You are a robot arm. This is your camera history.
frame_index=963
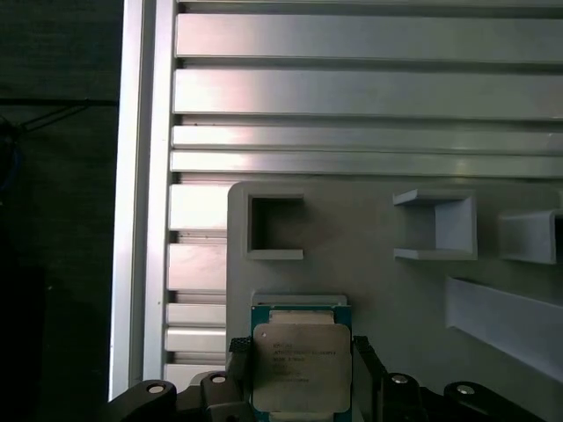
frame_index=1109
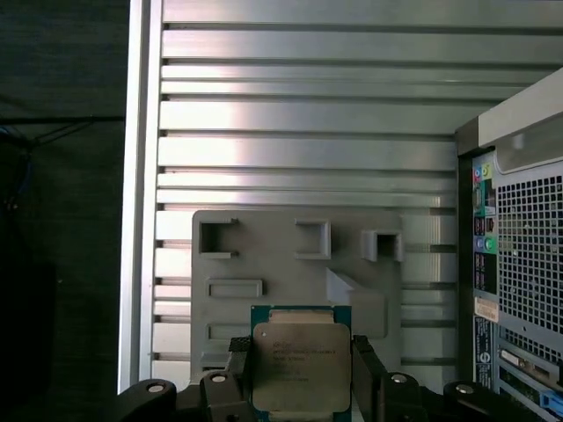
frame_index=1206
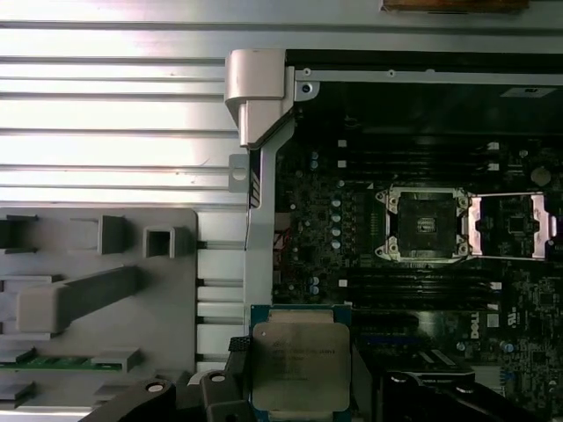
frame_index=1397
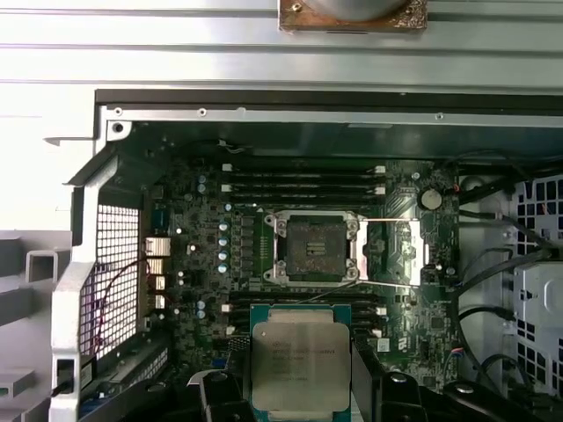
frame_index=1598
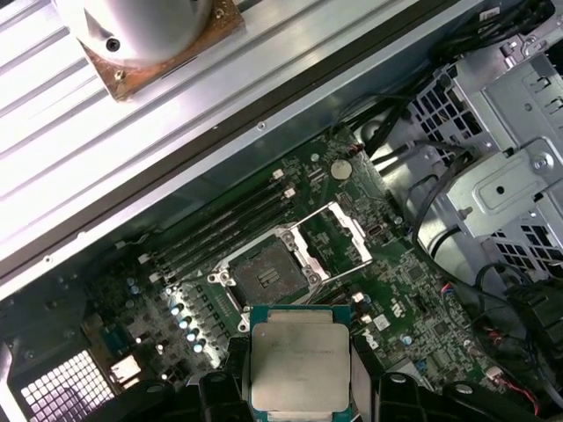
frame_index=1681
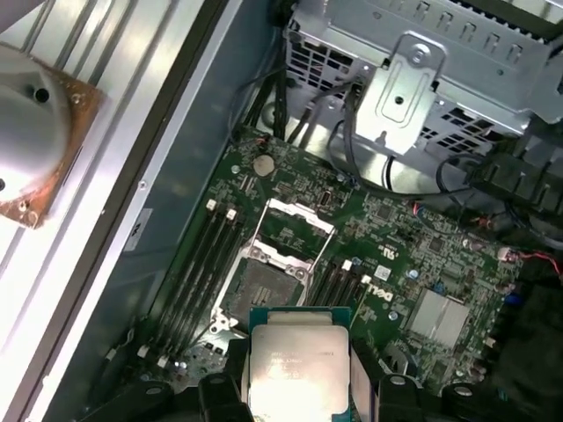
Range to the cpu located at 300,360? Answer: approximately 14.9 cm
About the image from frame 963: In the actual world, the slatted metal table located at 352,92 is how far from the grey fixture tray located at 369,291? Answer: approximately 13.3 cm
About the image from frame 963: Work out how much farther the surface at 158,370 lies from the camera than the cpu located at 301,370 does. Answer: approximately 8.0 cm
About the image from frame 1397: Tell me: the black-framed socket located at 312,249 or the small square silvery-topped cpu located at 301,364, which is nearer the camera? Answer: the small square silvery-topped cpu
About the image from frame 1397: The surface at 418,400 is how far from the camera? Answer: approximately 9.7 cm
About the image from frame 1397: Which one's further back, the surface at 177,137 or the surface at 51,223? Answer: the surface at 51,223
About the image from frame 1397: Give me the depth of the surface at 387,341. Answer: approximately 34.4 cm
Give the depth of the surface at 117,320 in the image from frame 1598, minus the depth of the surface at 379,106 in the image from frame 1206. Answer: 7.3 cm
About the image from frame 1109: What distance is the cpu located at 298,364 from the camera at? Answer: approximately 15.1 cm
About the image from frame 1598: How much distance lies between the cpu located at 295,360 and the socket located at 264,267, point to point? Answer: approximately 18.4 cm
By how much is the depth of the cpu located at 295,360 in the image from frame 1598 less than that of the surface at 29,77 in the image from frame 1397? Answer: 22.5 cm
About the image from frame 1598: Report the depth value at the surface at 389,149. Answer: approximately 35.5 cm
